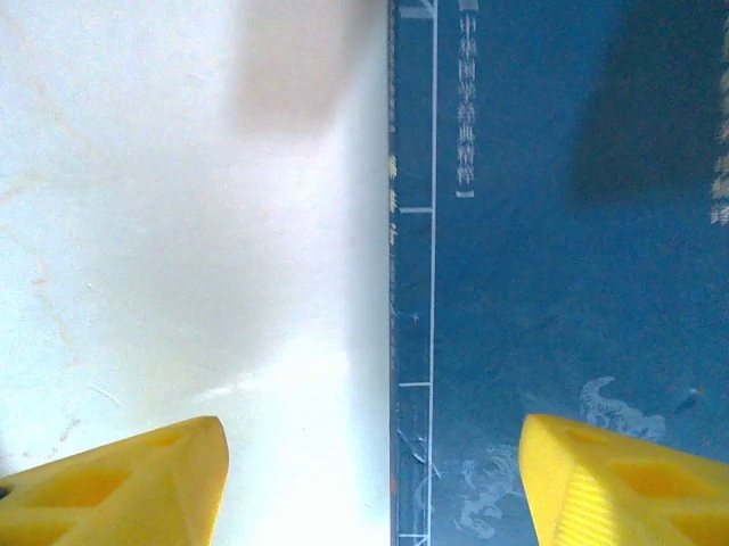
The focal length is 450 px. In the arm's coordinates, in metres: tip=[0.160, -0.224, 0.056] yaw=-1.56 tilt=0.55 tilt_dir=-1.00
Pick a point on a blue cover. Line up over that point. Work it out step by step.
Blue cover: pixel (570, 283)
Going straight down, the gripper lands at: (302, 367)
Offset right in the image ~ 0.053 m
Offset up in the image ~ 0.028 m
Image right, in the arm's axes = (cos(yaw), sin(yaw)) = (cos(-1.56), sin(-1.56)) = (0.011, -1.000)
Image up, in the arm's axes = (-sin(yaw), cos(yaw)) = (1.000, 0.011)
Move = offset right * image right + offset up * image up = 0.053 * (0.011, -1.000) + 0.028 * (1.000, 0.011) = (0.029, -0.053) m
Target = tip + move = (0.160, -0.224) + (0.029, -0.053) = (0.189, -0.277) m
Distance to move = sqrt(0.029**2 + (-0.053)**2) = 0.060 m
Lined up already (within 0.02 m)? 0.060 >= 0.02, so no
